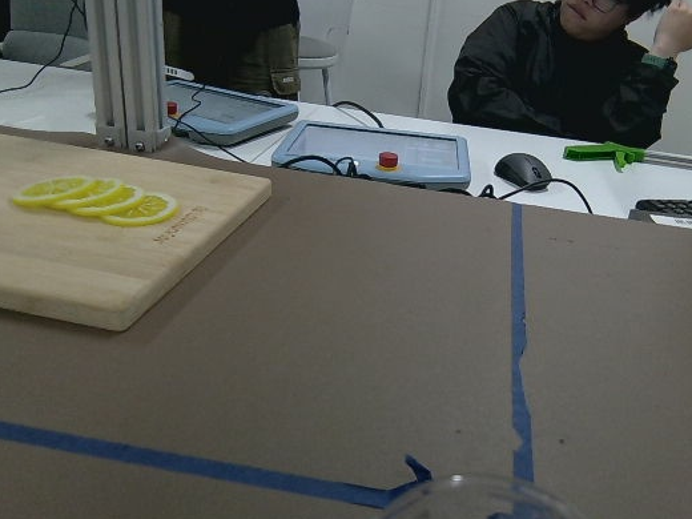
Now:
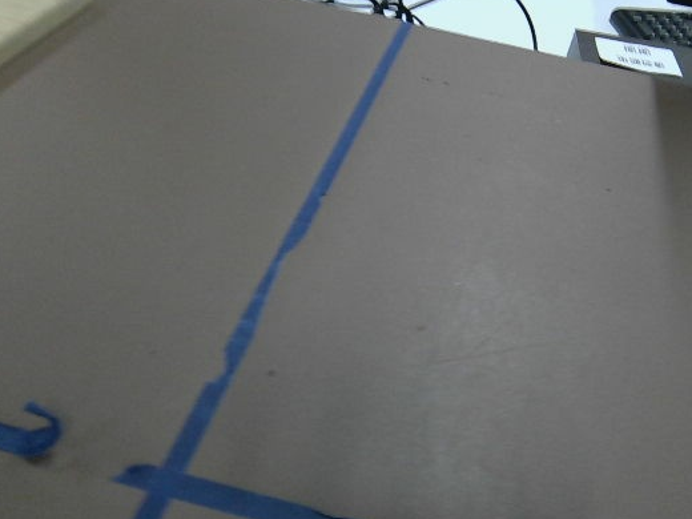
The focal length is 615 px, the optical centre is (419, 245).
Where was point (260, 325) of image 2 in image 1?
[530, 408]
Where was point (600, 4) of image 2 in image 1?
[622, 198]
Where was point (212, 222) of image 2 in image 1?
[450, 338]
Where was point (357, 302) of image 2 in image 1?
[596, 389]
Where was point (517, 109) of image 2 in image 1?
[635, 255]
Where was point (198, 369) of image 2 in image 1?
[501, 441]
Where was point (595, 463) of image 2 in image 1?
out of view
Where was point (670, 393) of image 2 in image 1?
out of view
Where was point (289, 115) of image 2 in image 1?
[465, 264]
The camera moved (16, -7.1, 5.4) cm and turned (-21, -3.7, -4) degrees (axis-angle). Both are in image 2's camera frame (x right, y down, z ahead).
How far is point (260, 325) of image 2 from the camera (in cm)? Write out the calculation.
Same point in image 1: (530, 408)
Lens distortion: small
Without the rotation = (530, 408) rotated by (21, 3.7, 4) degrees = (564, 188)
Shift in x = 564 - 260 = 304 px
Pixels from centre = 564 - 419 = 145 px
Depth = (focal length · move right - pixels from centre · move ahead) / shift = (615 · 16 - 145 · 5.4) / 304 = (9840 - 783) / 304 = 9057 / 304 = 29.8 cm
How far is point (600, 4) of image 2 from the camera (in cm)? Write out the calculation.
Same point in image 1: (622, 198)
Lens distortion: small
Without the rotation = (622, 198) rotated by (21, 3.7, 4) degrees = (702, -32)
Shift in x = 702 - 600 = 102 px
Pixels from centre = 702 - 419 = 283 px
Depth = (focal length · move right - pixels from centre · move ahead) / shift = (615 · 16 - 283 · 5.4) / 102 = (9840 - 1528.2) / 102 = 8311.8 / 102 = 81.5 cm
